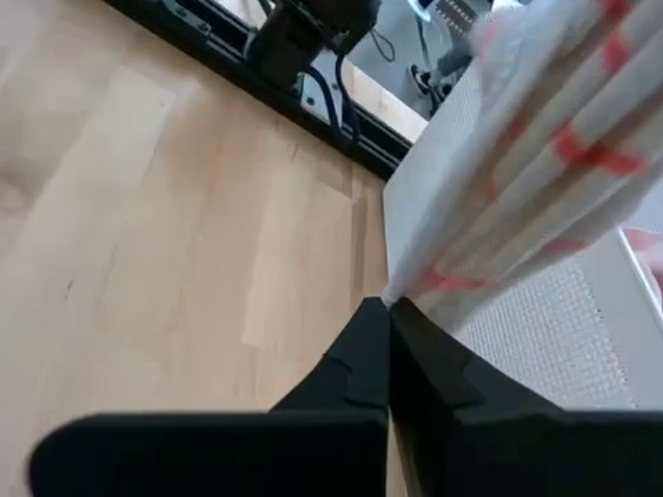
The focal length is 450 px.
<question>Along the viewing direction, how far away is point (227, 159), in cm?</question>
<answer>36.0cm.</answer>
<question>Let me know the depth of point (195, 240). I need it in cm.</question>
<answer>30.6cm.</answer>
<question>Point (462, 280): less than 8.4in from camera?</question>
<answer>Yes.</answer>
